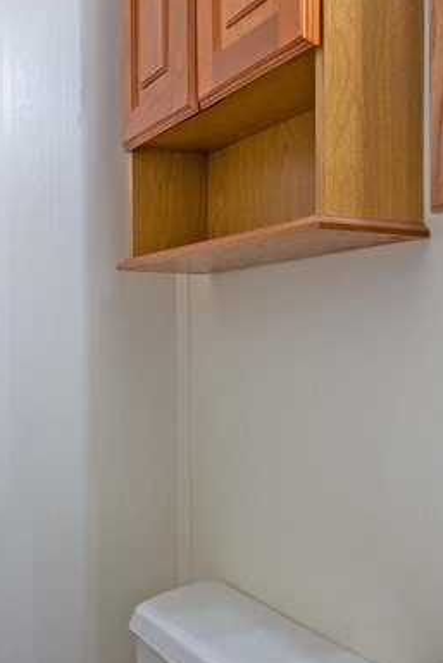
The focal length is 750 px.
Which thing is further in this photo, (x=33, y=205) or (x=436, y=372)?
(x=33, y=205)

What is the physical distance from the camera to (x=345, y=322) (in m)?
1.18

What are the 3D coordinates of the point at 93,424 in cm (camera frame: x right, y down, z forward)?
(-27, 20, 154)

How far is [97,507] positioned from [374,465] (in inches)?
26.0

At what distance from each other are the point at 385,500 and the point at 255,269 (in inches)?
20.3

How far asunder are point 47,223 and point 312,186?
1.82ft

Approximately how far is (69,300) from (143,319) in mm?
172

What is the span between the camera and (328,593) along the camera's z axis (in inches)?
47.3

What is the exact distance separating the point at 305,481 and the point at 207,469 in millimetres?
340

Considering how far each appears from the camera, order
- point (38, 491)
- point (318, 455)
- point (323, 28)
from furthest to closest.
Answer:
point (38, 491), point (318, 455), point (323, 28)

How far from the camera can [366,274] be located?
1.15m

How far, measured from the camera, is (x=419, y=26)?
3.43 feet

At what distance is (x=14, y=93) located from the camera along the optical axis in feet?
4.86

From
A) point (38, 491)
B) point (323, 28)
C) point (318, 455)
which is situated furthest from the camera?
point (38, 491)

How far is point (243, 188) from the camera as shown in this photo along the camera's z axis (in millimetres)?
1439

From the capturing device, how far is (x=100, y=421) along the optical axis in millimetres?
1547

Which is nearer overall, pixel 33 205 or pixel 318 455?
pixel 318 455

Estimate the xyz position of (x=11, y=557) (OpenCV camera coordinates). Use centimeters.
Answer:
(-41, 45, 144)

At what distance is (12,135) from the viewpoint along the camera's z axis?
4.84ft

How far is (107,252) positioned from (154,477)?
1.62ft

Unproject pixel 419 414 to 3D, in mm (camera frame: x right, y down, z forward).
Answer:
(270, 116, 1044)

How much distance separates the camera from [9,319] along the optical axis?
57.3 inches

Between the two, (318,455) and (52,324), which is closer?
(318,455)
